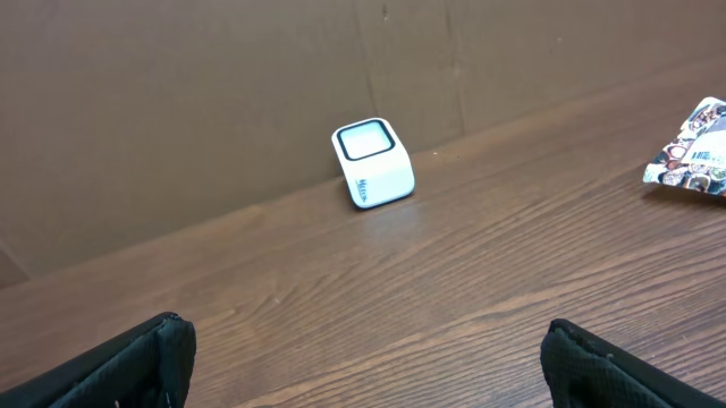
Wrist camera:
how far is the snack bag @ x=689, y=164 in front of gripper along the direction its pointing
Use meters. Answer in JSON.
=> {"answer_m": 0.266}
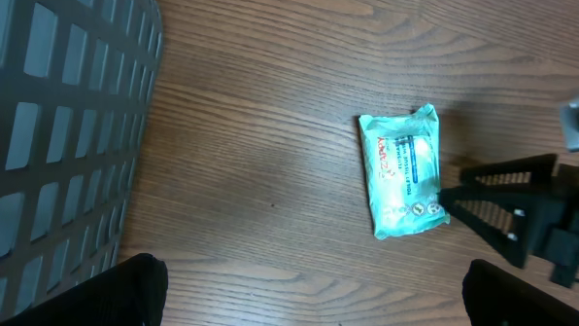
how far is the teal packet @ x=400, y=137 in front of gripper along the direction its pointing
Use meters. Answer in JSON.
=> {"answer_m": 0.218}
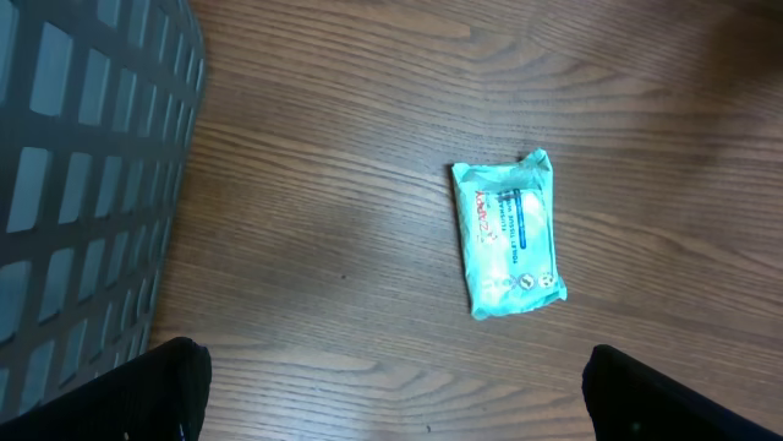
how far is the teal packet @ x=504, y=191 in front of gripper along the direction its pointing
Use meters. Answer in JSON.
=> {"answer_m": 0.218}
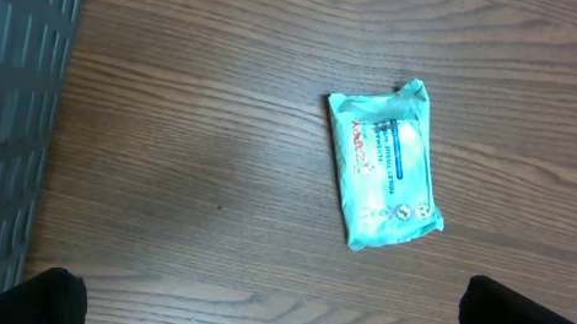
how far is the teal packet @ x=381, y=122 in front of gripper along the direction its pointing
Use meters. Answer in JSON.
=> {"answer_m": 0.218}
